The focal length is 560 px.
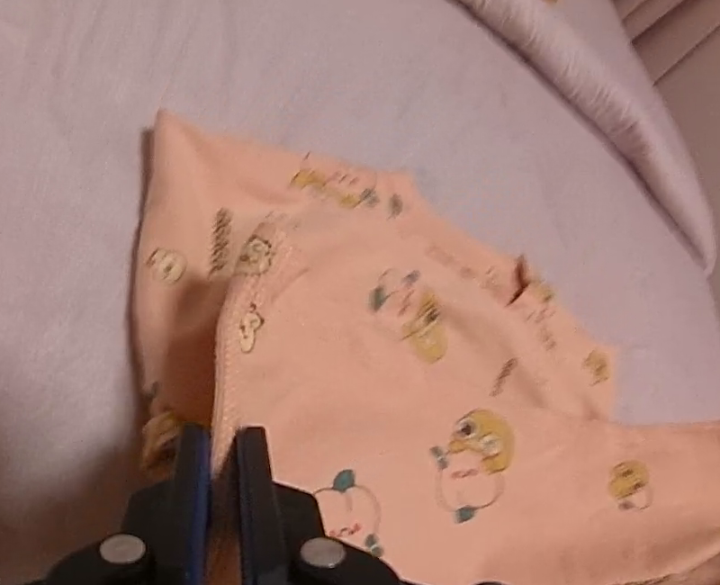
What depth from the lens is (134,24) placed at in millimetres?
242

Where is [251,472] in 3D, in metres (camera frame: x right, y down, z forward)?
(-0.020, 0.034, 0.099)

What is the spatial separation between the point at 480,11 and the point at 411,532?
58.6 centimetres

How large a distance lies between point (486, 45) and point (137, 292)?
543 millimetres

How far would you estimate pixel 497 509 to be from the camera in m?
0.237

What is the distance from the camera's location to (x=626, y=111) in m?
0.693

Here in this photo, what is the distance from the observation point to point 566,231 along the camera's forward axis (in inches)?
18.56

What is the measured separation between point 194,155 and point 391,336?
110 millimetres

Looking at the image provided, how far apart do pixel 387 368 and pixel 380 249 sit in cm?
5.6

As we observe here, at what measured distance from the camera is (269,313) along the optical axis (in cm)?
19.5

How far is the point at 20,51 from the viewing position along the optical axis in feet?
0.621

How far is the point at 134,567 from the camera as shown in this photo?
66 millimetres

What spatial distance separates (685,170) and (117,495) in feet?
3.233

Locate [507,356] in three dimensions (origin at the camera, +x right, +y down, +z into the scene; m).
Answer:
(0.078, 0.033, 0.282)

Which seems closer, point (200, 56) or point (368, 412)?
point (368, 412)

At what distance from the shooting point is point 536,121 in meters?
0.562

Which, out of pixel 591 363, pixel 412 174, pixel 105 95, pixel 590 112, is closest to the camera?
pixel 105 95

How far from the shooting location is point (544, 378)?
0.305 meters

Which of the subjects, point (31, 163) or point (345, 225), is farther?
point (345, 225)

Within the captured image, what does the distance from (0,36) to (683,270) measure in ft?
2.940

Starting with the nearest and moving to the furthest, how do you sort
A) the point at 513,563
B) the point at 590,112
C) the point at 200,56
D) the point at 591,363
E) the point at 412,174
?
the point at 513,563, the point at 200,56, the point at 412,174, the point at 591,363, the point at 590,112

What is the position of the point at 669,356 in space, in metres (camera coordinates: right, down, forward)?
(0.352, 0.067, 0.548)

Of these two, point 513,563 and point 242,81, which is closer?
point 513,563
